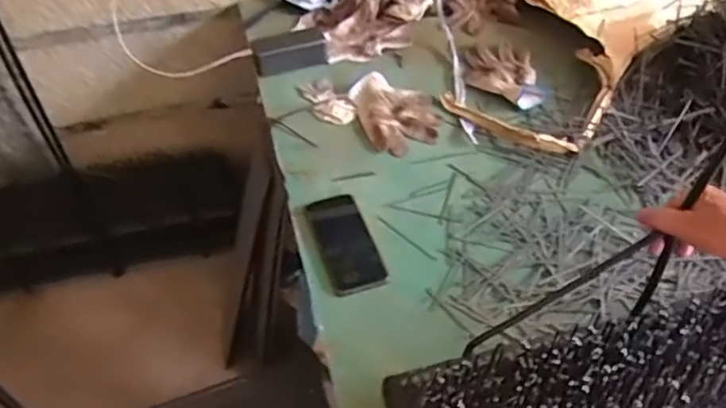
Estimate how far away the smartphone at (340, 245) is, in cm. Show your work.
Opposite edges: (328, 197), (363, 290)
Physical size parallel to the image plane ≈ 13.7 cm
Apparent size = √((363 − 328)² + (290 − 197)²) = 99 px
Focal length ≈ 620 px
Distance = focal length × physical size / apparent size = 620 × 13.7 / 99 = 85.8 cm
